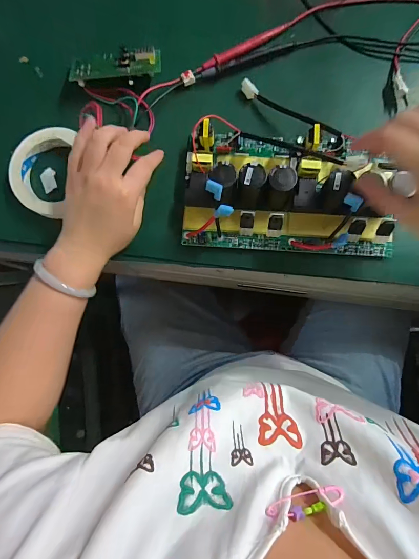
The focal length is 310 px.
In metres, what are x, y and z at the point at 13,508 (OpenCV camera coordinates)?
(-0.129, 0.151, 0.207)

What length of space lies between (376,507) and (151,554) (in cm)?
15.7

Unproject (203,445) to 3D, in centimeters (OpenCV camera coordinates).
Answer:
(-0.5, 13.8, 25.3)

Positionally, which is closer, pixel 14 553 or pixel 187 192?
pixel 14 553

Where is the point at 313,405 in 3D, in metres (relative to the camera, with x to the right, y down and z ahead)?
(0.102, 0.122, 0.288)

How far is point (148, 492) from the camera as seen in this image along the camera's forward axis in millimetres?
215

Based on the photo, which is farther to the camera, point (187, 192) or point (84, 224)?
point (187, 192)

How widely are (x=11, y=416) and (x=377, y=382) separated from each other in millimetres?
484

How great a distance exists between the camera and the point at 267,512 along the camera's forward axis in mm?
212

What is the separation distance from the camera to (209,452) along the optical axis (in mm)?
251

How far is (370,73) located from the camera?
0.38 meters

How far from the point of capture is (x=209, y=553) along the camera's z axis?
0.596 feet

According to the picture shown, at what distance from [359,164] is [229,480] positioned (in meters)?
0.32

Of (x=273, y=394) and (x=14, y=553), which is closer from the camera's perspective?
(x=14, y=553)

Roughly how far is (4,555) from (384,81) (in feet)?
1.84

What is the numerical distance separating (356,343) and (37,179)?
0.50m

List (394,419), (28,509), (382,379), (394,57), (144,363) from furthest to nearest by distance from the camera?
(144,363)
(382,379)
(394,57)
(394,419)
(28,509)

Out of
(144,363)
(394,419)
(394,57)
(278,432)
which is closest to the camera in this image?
(278,432)

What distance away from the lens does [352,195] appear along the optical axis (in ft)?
0.98

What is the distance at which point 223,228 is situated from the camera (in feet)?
1.18

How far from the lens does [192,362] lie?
20.18 inches

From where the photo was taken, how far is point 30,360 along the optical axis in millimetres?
316

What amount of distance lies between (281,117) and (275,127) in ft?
0.06
